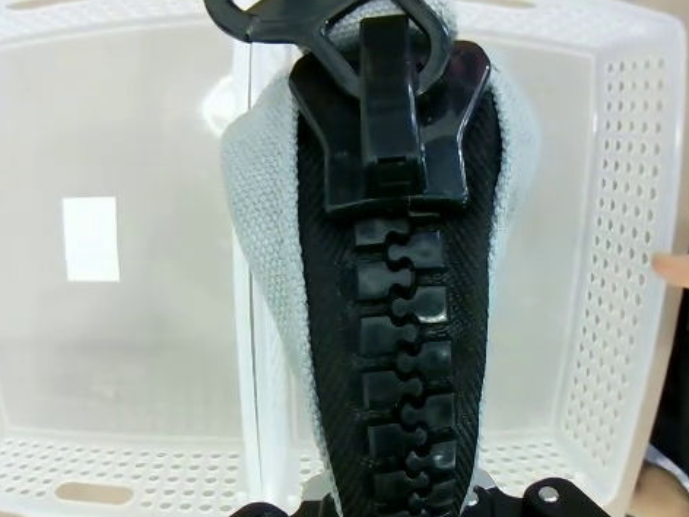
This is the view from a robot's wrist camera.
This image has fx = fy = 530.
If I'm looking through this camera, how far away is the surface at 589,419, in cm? 29.9
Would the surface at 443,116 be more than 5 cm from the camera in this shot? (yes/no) Yes.
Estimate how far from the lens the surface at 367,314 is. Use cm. 7.3
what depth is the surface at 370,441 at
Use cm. 7.4
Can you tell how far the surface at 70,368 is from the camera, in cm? 30.8
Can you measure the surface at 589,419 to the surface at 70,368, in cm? 33.4
